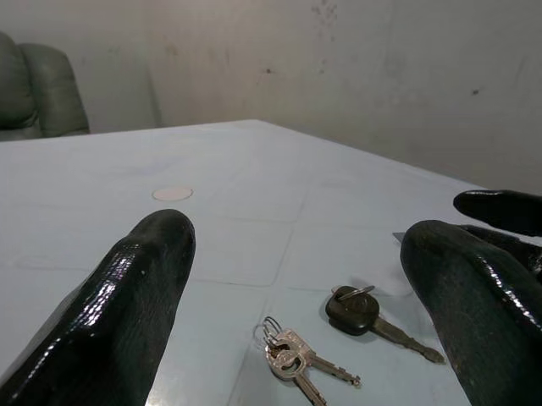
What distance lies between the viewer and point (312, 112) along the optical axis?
2.972ft

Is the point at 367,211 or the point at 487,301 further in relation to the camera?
the point at 367,211

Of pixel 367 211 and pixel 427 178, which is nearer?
pixel 367 211

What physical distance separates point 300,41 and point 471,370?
92.6cm

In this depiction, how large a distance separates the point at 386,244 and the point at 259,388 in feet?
0.669

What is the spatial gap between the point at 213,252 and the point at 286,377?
0.147 metres

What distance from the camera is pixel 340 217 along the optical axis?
0.397 meters

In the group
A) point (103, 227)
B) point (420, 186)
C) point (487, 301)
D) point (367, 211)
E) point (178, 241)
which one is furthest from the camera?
point (420, 186)

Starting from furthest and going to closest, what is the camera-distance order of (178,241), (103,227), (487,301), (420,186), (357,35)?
(357,35)
(420,186)
(103,227)
(178,241)
(487,301)

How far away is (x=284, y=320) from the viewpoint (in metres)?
0.240

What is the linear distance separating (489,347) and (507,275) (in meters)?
0.015

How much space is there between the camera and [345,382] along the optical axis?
0.652 feet

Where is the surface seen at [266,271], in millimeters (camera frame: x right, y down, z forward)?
(-7, 59, 294)

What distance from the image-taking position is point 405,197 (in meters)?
0.458

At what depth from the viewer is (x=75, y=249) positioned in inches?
12.25

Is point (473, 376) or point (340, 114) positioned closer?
point (473, 376)

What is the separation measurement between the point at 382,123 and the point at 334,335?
2.211ft

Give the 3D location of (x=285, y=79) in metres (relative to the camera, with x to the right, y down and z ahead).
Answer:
(0.030, -0.336, 0.938)

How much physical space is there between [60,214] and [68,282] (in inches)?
5.43

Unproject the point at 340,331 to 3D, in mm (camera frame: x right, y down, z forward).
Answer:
(45, 89, 235)

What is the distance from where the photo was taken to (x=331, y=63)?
2.765ft

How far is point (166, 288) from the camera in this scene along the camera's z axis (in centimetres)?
8.0

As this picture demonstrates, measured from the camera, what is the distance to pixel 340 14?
80.3 cm
